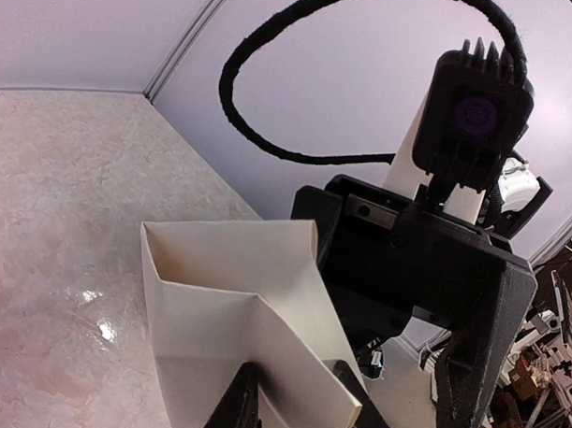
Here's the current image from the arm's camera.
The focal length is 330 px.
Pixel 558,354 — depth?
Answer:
2.81 meters
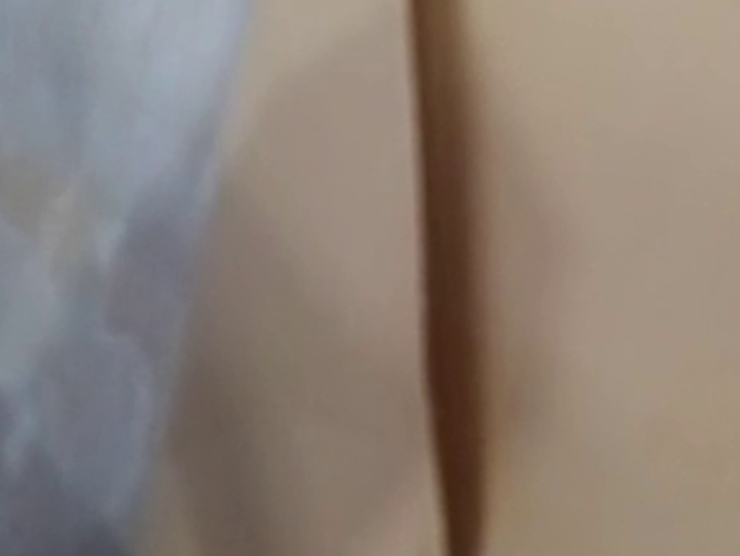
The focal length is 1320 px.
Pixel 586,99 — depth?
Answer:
0.10 meters
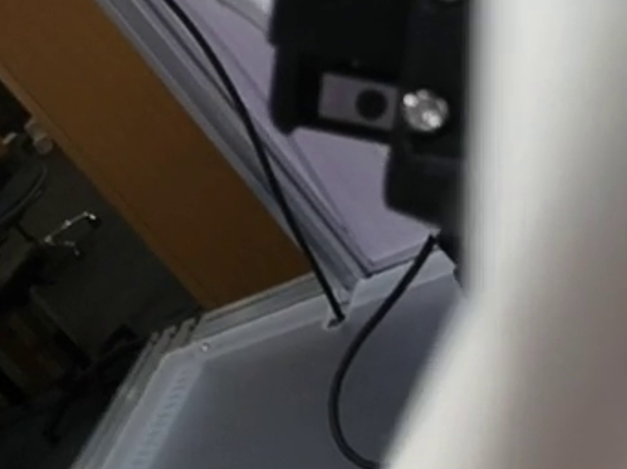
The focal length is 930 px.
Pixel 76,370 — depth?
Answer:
3.28 meters
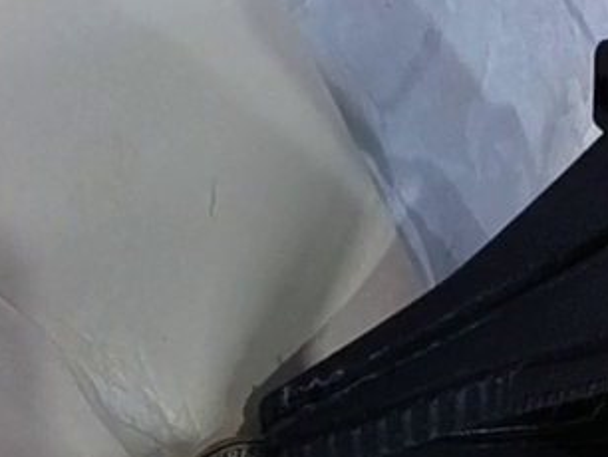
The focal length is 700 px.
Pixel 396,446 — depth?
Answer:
0.09 meters
